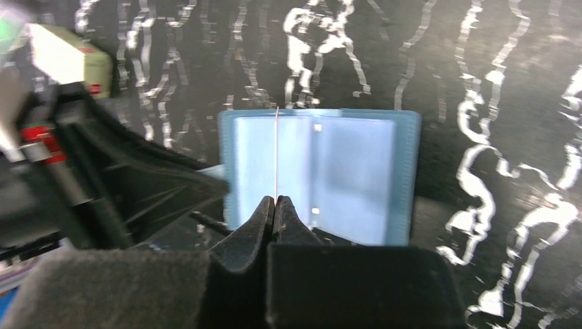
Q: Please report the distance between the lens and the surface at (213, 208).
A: From the lens, the surface at (213, 208) is about 33 cm away.
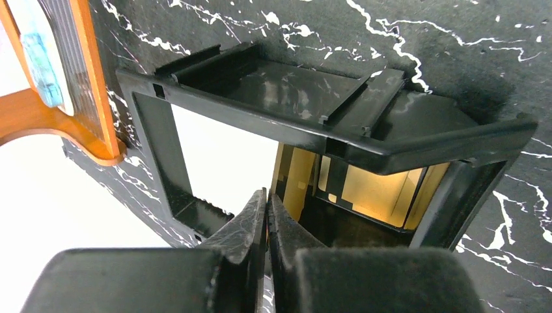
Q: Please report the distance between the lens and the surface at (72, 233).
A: From the lens, the surface at (72, 233) is about 51 cm away.
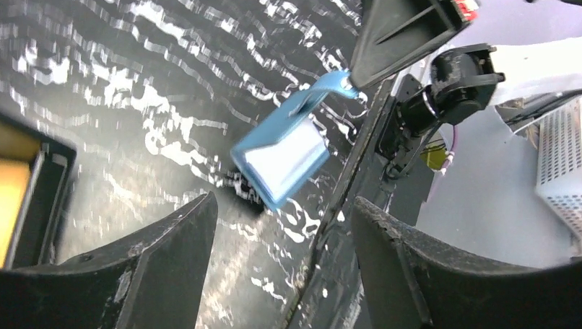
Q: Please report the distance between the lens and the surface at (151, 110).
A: From the lens, the surface at (151, 110) is about 33 cm away.
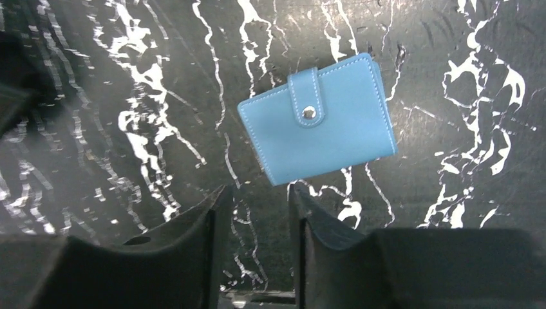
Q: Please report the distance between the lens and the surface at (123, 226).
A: From the lens, the surface at (123, 226) is about 31 cm away.
